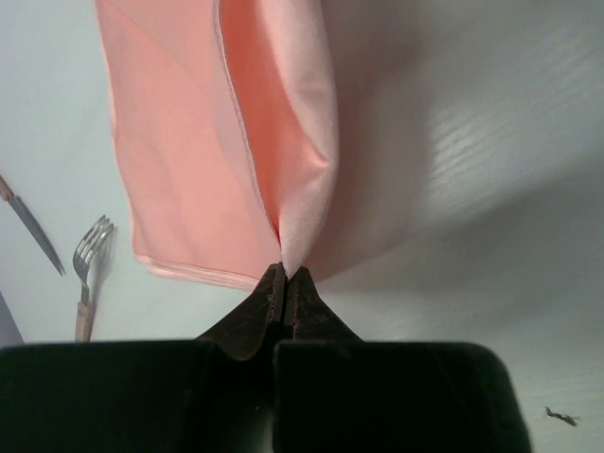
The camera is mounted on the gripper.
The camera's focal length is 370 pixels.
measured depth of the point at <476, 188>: 16.3 cm
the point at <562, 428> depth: 16.1 cm
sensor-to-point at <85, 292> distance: 36.6 cm
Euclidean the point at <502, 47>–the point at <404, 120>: 4.7 cm
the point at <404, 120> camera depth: 17.4 cm
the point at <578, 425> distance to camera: 15.7 cm
